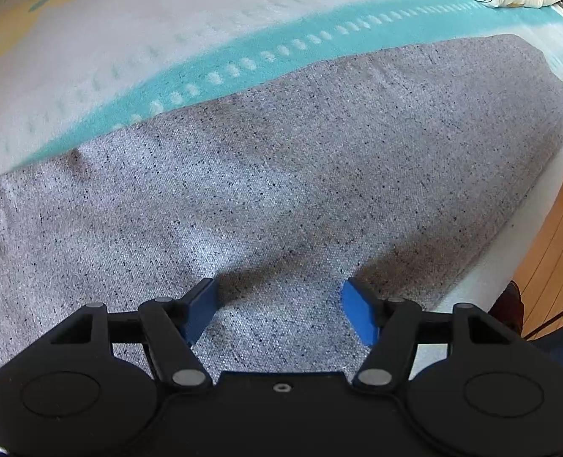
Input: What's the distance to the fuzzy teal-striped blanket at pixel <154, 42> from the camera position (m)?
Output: 0.254 m
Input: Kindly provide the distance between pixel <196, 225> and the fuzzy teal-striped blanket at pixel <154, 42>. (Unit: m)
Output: 0.213 m
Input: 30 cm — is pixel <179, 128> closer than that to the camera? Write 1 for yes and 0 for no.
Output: 1
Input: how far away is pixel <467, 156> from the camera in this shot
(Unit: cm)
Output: 20.0 cm
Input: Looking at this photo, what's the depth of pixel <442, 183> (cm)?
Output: 18.9 cm
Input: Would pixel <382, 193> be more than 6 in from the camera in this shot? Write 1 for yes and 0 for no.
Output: 1
